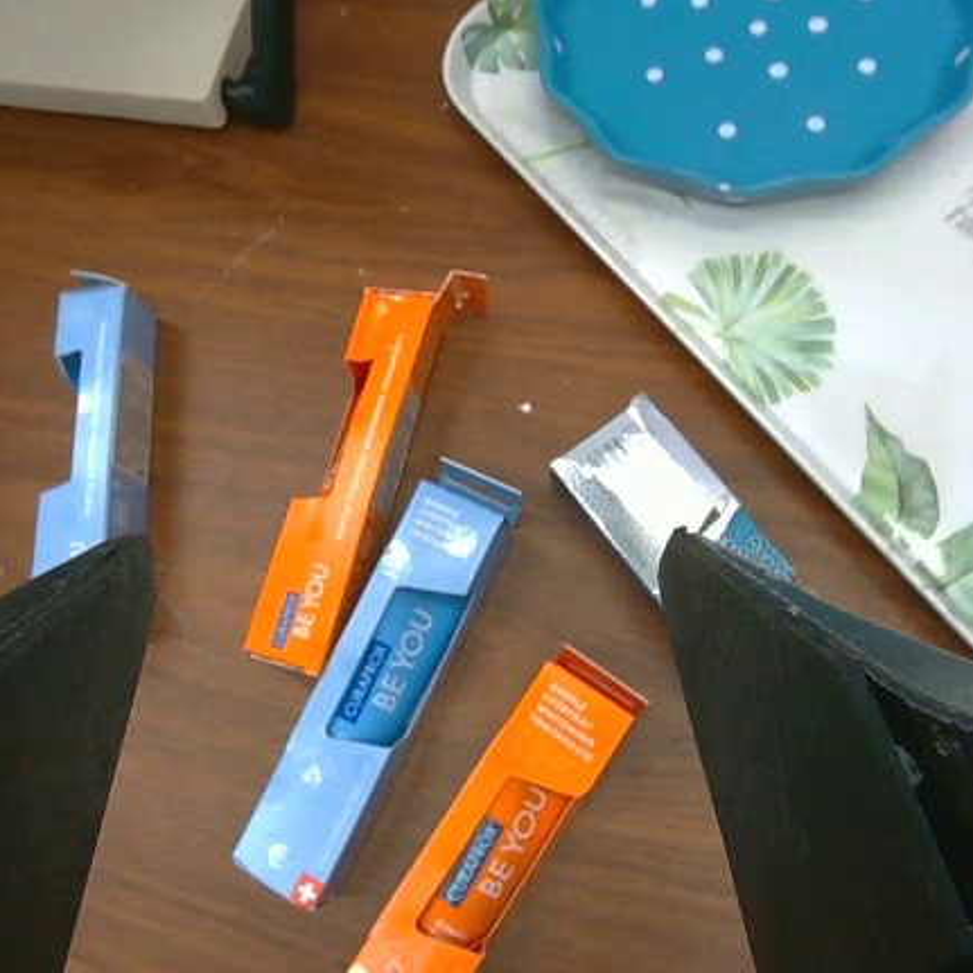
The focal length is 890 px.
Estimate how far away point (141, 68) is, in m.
0.449
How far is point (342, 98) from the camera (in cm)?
45.3
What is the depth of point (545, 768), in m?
0.310
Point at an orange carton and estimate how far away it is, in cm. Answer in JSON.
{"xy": [332, 531], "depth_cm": 34.6}
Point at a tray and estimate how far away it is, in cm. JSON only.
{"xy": [908, 323], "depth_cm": 35.8}
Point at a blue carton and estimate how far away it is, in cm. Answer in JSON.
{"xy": [357, 725], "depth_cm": 33.1}
